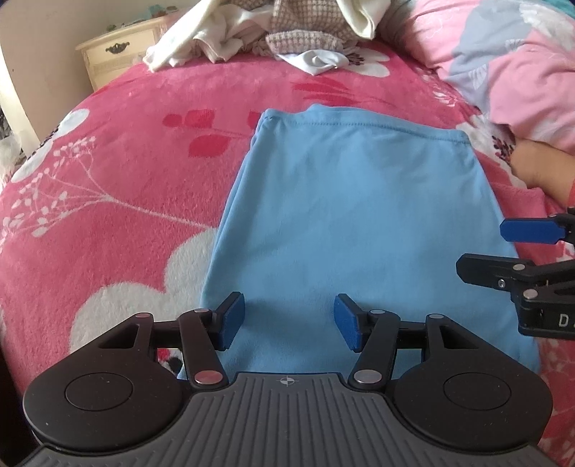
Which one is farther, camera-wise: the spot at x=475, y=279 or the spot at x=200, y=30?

spot at x=200, y=30

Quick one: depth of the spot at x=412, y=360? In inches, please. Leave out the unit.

5.1

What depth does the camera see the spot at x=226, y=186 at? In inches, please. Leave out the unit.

9.1

